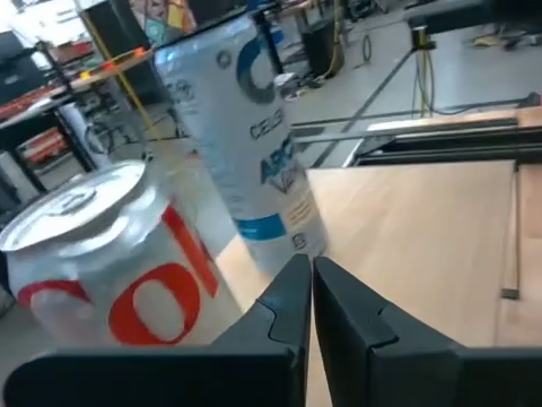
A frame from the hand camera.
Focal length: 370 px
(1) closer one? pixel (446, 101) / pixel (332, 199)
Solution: pixel (332, 199)
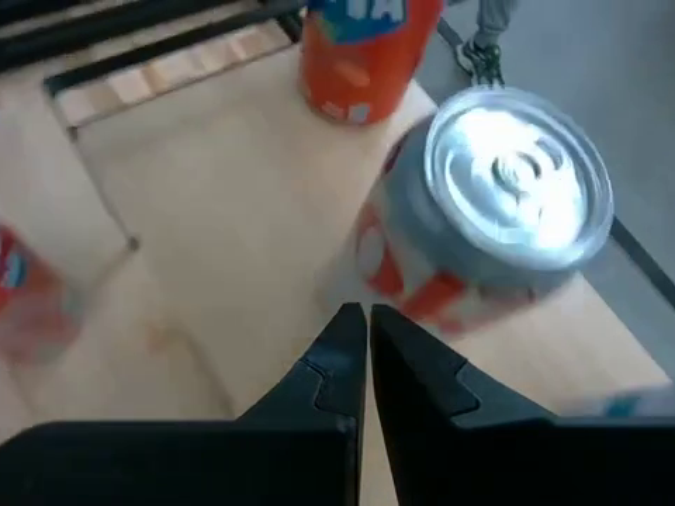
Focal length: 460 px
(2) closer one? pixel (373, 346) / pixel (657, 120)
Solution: pixel (373, 346)
